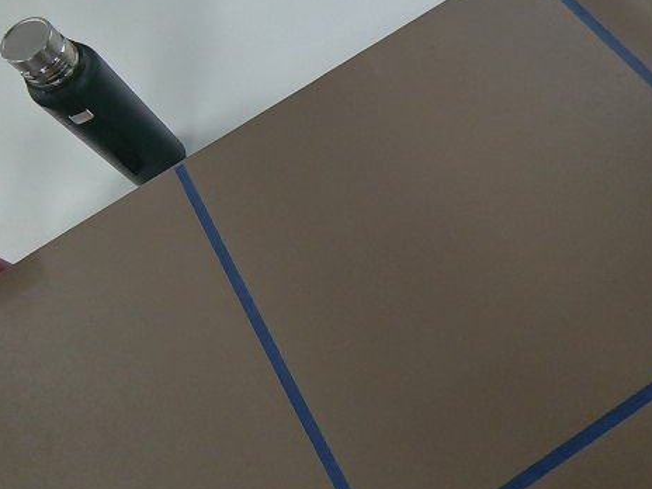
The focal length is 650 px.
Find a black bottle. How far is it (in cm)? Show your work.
Position in the image: (68, 77)
Endpoints: (65, 125), (116, 74)
Span in pixels = √((116 − 65)² + (125 − 74)²) = 72 px
True span ≈ 6.7 cm
Distance = focal length × true span / span in pixels = 650 × 6.7 / 72 = 60.5 cm
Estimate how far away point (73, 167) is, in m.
0.782
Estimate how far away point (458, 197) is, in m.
0.567
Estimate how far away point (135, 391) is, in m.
0.543
